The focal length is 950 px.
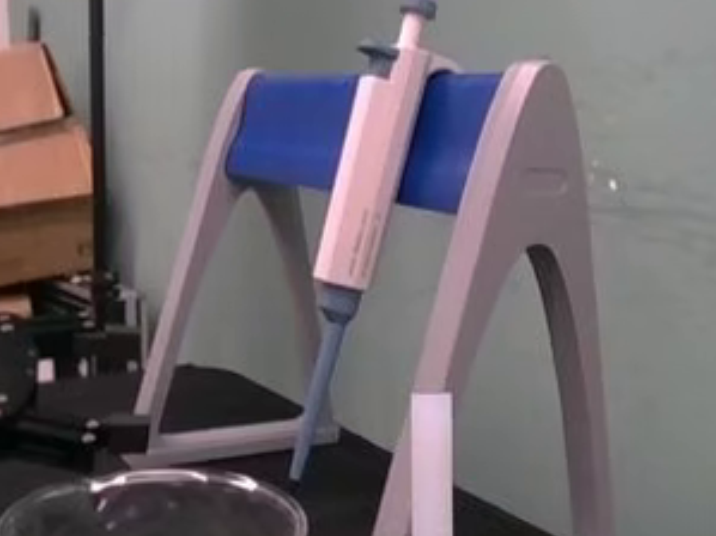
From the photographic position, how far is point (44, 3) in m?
2.222

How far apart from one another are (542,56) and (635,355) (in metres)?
0.299

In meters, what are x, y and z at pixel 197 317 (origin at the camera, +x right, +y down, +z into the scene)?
(-0.278, 0.086, 1.638)

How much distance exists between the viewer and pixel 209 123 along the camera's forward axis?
151.2 cm

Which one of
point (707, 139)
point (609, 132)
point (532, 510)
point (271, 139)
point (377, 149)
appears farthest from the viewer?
point (532, 510)

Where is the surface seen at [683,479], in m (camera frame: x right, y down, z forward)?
(0.280, 0.183, 0.798)

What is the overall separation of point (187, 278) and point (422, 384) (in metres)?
0.264

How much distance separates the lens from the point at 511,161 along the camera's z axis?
40.7 centimetres

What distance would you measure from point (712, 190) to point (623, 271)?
11.4 cm

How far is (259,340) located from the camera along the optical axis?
1.462 meters

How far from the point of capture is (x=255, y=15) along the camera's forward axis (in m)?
1.370

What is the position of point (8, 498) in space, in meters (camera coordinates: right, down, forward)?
(-0.221, 0.146, 0.590)

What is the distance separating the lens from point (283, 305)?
4.571 ft

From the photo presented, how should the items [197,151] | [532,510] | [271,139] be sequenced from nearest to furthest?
[271,139]
[532,510]
[197,151]

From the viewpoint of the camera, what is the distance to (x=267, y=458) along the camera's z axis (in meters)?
0.679

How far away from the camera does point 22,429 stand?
0.414 m

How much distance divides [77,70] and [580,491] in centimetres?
181.6

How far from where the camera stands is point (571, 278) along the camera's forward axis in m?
0.439

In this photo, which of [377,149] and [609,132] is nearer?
[377,149]

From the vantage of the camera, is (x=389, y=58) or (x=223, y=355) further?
(x=223, y=355)

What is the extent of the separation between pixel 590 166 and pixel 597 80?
7.7 centimetres

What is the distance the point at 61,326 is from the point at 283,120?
0.192 m
